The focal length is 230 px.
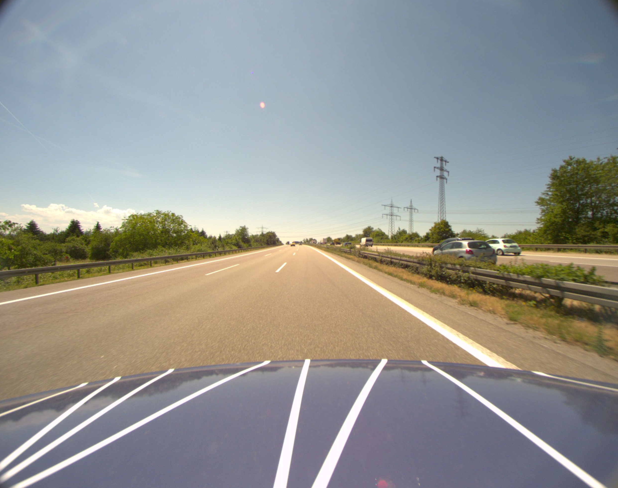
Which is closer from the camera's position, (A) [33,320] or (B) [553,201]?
(A) [33,320]

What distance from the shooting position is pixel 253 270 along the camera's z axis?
1440 cm

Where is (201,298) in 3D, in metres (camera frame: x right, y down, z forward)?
(-3.43, 1.75, 7.22)

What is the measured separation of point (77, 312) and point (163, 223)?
52433mm

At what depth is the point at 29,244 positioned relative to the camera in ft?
80.2

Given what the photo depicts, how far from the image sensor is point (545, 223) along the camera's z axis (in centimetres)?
2474

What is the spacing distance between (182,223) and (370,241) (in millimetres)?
45936

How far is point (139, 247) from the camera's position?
46305 mm

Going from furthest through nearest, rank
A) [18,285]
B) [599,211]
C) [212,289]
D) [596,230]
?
[599,211], [596,230], [18,285], [212,289]

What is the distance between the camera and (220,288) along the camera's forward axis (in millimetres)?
8916

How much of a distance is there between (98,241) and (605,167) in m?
84.1

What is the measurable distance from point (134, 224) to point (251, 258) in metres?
34.5

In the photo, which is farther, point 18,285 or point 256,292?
point 18,285

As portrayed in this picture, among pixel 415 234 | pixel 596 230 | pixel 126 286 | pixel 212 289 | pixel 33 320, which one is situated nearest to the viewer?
pixel 33 320

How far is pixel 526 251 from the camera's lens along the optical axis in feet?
30.3

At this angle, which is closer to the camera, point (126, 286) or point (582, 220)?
point (126, 286)

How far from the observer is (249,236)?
2921 inches

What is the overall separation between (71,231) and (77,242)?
1576 centimetres

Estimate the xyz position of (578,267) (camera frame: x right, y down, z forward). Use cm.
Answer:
(1386, 122, 1172)

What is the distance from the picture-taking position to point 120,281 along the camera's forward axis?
11.8m

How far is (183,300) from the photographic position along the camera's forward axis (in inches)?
280

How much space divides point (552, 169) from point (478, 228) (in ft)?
200

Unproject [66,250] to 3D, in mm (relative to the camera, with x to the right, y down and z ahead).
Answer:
(-62814, 1802, 58402)
